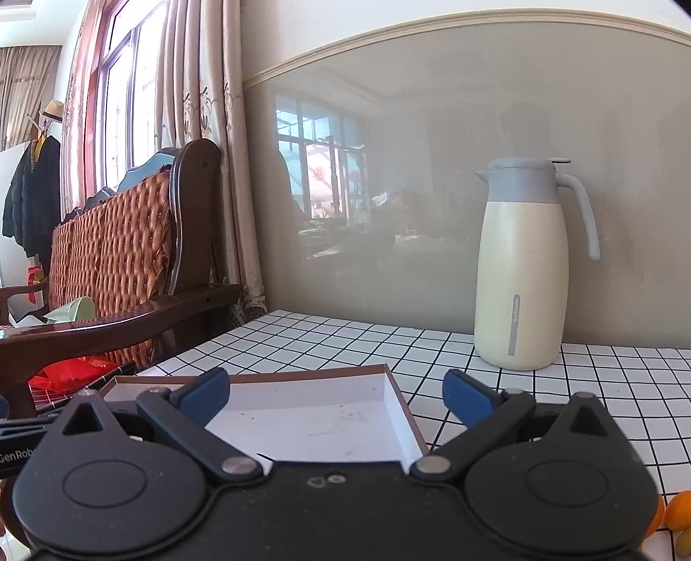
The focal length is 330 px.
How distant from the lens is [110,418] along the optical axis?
6.0cm

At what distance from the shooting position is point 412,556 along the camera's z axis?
3.4 cm

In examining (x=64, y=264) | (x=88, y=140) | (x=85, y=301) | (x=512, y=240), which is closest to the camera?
(x=512, y=240)

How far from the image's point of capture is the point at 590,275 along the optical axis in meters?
0.42

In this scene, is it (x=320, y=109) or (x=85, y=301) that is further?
(x=85, y=301)

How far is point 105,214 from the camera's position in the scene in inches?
33.56

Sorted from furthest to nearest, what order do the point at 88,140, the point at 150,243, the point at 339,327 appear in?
the point at 88,140, the point at 150,243, the point at 339,327

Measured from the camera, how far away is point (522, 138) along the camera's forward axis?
43.4 centimetres

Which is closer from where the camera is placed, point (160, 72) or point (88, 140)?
point (160, 72)

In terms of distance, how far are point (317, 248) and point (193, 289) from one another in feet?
0.90

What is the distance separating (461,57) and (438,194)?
0.841 ft

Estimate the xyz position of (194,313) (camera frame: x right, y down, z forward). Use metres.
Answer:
(-0.293, 0.062, 0.593)

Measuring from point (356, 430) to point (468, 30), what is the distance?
632mm

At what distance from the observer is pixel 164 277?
24.51 inches

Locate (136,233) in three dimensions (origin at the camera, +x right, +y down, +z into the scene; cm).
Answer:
(-50.8, -11.9, 68.4)

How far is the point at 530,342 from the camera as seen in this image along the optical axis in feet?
1.19

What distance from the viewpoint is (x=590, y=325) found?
0.43 metres

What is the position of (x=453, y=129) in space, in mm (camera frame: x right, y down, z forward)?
(181, -252, 488)

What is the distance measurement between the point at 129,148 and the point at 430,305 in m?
1.49

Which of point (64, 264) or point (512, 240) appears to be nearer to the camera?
point (512, 240)

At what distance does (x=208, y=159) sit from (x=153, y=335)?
39.7 cm

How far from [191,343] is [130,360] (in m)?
0.23

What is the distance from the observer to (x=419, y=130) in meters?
0.52
